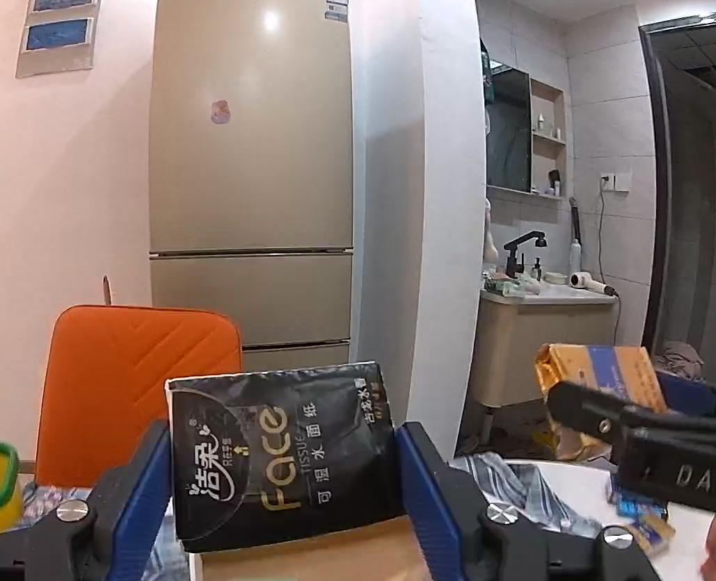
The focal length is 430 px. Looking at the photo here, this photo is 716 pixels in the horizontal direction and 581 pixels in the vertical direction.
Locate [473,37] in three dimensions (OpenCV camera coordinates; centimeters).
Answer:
(42.7, -85.4, 123.9)

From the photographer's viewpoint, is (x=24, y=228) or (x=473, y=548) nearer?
(x=473, y=548)

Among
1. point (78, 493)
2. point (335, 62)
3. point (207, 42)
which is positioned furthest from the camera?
point (335, 62)

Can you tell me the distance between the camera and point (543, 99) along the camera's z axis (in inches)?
74.03

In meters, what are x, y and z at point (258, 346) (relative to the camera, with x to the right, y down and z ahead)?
(-0.252, 0.143, 1.063)

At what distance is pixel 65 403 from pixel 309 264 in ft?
2.215

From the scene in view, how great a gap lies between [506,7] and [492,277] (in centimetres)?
147.1

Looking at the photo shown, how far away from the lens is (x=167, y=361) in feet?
1.937

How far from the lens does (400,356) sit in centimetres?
141.9

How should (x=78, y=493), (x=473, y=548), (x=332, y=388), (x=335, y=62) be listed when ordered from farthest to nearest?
(x=335, y=62)
(x=78, y=493)
(x=332, y=388)
(x=473, y=548)

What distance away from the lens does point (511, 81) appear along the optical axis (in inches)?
69.17

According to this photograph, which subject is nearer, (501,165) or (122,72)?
(122,72)

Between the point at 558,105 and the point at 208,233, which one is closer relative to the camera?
the point at 208,233

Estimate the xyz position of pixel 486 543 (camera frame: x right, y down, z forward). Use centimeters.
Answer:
(2.7, 4.8, 7.0)

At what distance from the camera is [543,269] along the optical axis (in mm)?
2020

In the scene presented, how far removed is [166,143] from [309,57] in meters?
0.432

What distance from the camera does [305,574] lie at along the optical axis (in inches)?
12.83

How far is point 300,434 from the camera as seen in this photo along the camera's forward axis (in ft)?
0.355

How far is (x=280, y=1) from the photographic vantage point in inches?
36.79

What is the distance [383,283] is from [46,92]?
144.8 centimetres

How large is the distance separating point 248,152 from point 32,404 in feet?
4.321

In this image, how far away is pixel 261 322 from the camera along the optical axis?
3.461 ft

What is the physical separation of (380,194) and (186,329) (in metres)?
1.074
